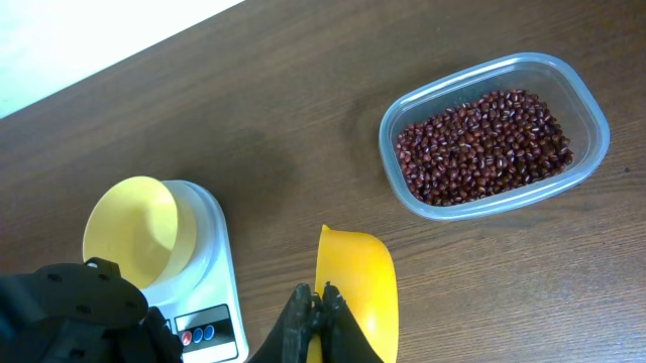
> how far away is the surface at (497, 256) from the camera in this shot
30 cm
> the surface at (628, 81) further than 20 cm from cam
yes
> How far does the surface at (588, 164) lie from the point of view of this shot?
23 cm
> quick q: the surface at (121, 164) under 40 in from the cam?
yes
